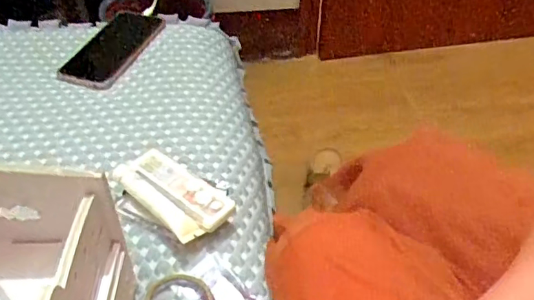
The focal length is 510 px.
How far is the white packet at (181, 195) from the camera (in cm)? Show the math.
Edge pixels: (138, 157), (216, 229)
True span ≈ 10.0 cm
Span in the image = √((216 - 138)² + (229 - 157)²) = 106 px
Depth = focal length · true span / span in the image = 510 · 10.0 / 106 = 48.1 cm
